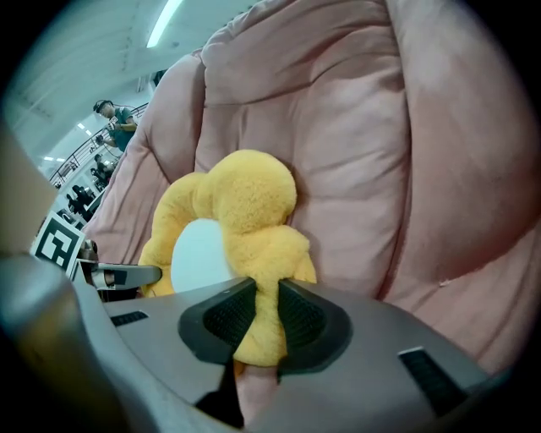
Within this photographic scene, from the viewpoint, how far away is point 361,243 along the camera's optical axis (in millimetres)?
86

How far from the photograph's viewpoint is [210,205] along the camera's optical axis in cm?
14.7

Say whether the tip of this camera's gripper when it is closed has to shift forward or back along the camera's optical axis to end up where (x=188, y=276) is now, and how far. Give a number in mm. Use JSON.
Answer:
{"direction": "forward", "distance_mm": 32}

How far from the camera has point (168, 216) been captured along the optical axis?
0.17 metres

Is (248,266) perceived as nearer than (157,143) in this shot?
Yes

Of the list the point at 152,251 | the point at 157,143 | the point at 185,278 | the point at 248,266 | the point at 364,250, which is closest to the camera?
the point at 364,250

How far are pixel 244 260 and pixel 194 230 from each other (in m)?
0.10

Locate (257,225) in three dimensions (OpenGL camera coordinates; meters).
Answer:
(-0.010, -0.009, -0.113)

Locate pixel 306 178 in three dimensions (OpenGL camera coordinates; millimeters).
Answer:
(38, 38, -124)

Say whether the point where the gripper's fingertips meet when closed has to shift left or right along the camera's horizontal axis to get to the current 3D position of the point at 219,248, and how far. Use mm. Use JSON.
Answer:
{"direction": "left", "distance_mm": 46}

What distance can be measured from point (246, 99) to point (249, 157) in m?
0.14

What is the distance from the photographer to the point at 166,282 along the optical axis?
0.15 meters

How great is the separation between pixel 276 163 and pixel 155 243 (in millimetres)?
213

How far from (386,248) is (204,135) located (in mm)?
322

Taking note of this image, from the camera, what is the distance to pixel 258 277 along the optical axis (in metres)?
0.10

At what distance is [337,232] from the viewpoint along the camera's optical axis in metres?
0.10

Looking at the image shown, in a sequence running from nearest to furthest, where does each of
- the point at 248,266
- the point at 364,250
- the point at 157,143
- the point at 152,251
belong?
1. the point at 364,250
2. the point at 248,266
3. the point at 152,251
4. the point at 157,143

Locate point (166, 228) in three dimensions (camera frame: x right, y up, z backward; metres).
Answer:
(-0.158, -0.021, -0.169)

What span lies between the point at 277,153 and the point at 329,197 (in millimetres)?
87

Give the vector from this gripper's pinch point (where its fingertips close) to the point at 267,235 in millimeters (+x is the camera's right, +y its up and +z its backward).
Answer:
(6, 36, -1)

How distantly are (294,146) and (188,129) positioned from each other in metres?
0.24

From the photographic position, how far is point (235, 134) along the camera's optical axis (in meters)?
0.19

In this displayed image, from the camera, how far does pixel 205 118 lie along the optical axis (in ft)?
0.71

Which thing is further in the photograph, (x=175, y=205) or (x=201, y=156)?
(x=201, y=156)

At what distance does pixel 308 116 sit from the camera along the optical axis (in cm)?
11.7

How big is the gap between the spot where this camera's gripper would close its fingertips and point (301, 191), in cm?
9.1
